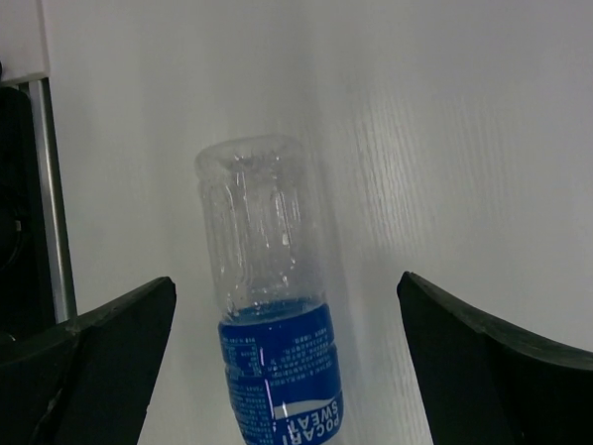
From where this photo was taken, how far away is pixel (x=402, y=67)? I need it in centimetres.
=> about 24.9 cm
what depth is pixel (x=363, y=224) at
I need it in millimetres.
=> about 249 mm
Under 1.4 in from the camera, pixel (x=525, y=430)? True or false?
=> false
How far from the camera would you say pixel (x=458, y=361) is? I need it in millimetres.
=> about 92 mm
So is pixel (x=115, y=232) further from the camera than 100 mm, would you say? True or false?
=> true
